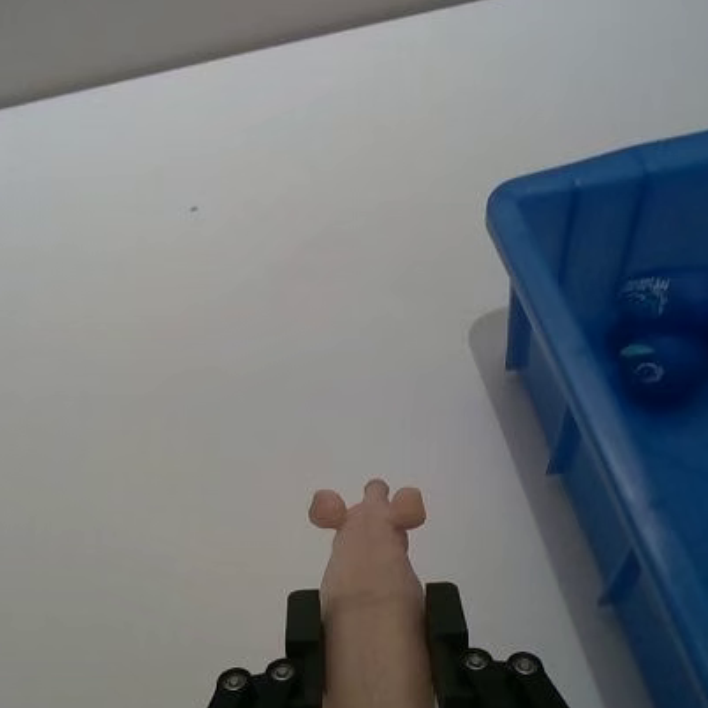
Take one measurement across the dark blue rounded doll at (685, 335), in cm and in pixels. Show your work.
Real size ≈ 4.1 cm
Edge pixels: (685, 268), (685, 393)
Size in the image = 393 - 268 = 125 px
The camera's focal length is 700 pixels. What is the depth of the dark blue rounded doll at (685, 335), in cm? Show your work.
Distance = focal length * real size / size in the image = 700 * 4.1 / 125 = 23.0 cm
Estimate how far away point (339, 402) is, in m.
0.263
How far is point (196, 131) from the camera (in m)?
0.373
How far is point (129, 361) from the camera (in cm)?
28.7
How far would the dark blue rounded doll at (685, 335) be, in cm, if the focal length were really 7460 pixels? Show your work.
Distance = focal length * real size / size in the image = 7460 * 4.1 / 125 = 244.7 cm
